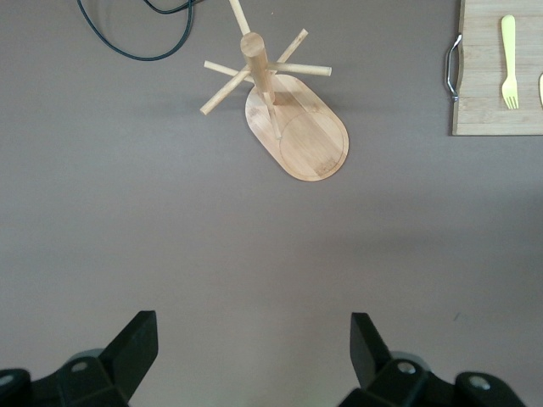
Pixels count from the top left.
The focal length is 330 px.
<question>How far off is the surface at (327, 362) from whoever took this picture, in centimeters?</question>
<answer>68.1 centimeters</answer>
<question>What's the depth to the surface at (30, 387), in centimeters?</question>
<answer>10.3 centimeters</answer>
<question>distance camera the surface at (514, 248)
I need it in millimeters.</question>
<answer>636 millimeters</answer>
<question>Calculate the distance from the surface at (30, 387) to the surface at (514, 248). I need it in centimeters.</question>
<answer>76.3 centimeters</answer>
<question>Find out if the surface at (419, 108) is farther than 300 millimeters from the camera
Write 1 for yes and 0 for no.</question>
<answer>1</answer>
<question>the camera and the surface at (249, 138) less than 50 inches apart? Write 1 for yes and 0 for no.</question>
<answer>1</answer>
